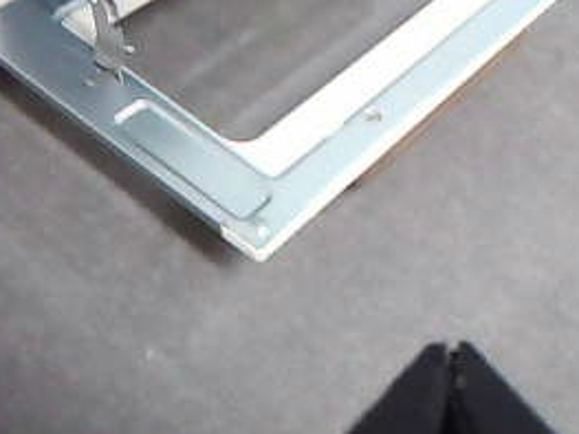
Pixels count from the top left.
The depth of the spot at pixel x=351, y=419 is 39.6cm.
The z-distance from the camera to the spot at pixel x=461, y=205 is 45.8cm.
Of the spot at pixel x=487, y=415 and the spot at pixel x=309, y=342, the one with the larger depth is the spot at pixel x=309, y=342.
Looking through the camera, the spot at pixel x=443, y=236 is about 44.8cm away.
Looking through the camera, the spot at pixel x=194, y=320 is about 41.5cm away.
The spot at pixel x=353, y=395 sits 40.1cm from the camera.
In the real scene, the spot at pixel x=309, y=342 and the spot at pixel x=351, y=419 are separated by 3.7cm, point to point.
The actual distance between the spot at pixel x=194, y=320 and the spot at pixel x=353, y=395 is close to 7.1cm.
